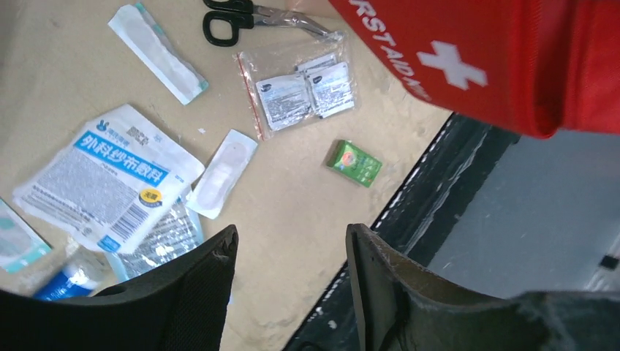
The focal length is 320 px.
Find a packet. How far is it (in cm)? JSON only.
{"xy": [110, 184], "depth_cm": 26.1}
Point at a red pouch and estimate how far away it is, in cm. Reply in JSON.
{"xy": [511, 61], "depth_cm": 11.6}
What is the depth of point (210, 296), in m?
0.100
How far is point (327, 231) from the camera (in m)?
0.380
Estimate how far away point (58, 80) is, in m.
0.255
